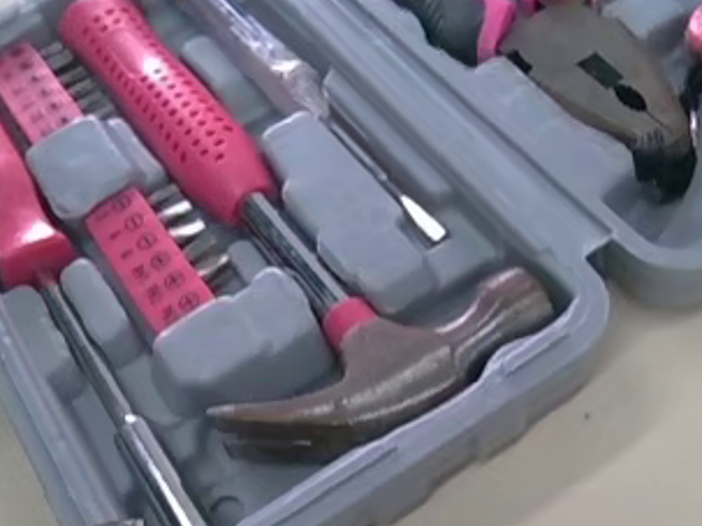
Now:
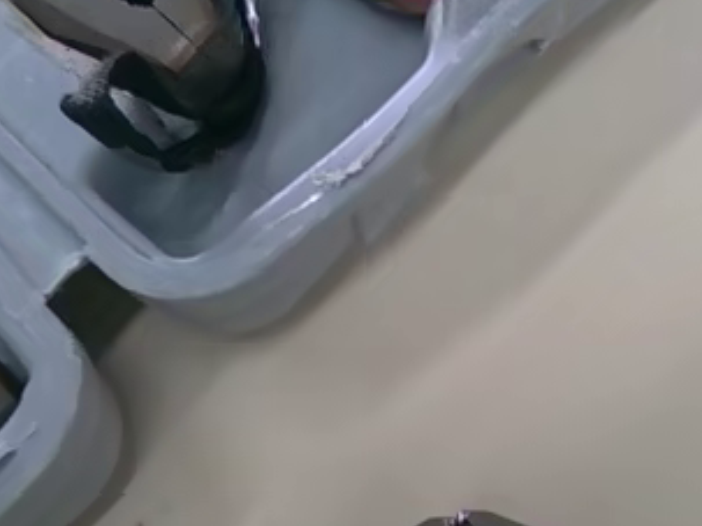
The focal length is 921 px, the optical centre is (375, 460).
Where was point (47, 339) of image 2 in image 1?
[588, 278]
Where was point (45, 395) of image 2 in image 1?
[588, 307]
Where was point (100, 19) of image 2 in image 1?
[609, 114]
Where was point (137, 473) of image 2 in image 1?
[607, 374]
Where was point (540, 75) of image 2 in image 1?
out of view
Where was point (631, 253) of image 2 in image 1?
out of view
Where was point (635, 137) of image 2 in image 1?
out of view
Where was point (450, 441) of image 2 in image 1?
out of view
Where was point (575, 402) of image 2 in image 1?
out of view
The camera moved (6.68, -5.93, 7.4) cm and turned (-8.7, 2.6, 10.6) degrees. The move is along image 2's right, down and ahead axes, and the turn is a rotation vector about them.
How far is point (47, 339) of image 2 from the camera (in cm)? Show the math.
Match in image 1: (588, 278)
Lens distortion: small
With the camera's turn undone = (588, 278) rotated by (8.7, -2.6, -10.6) degrees = (502, 96)
Disparity in x = 502 - 47 = 455 px
Pixels from centre = 502 - 375 = 127 px
Depth = (focal length * move right - pixels from centre * move ahead) / disparity = (921 * 6.68 - 127 * 7.4) / 455 = (6152.28 - 939.8) / 455 = 5212.48 / 455 = 11.5 cm
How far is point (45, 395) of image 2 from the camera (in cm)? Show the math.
Match in image 1: (588, 307)
Lens distortion: small
With the camera's turn undone = (588, 307) rotated by (8.7, -2.6, -10.6) degrees = (506, 127)
Disparity in x = 506 - 45 = 461 px
Pixels from centre = 506 - 375 = 131 px
Depth = (focal length * move right - pixels from centre * move ahead) / disparity = (921 * 6.68 - 131 * 7.4) / 461 = (6152.28 - 969.4) / 461 = 5182.88 / 461 = 11.2 cm
